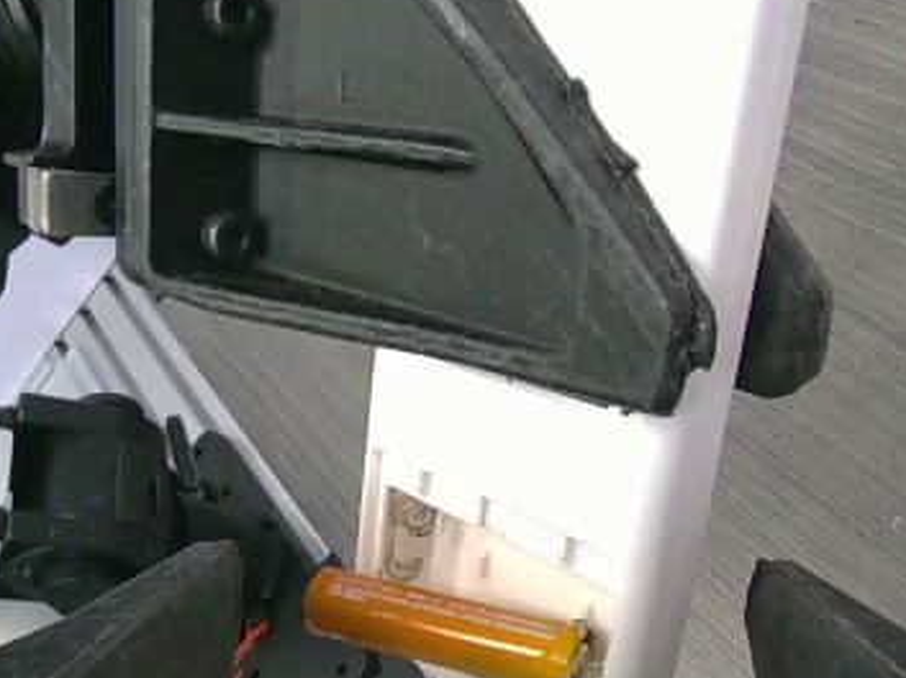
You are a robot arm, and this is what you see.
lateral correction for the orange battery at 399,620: Left
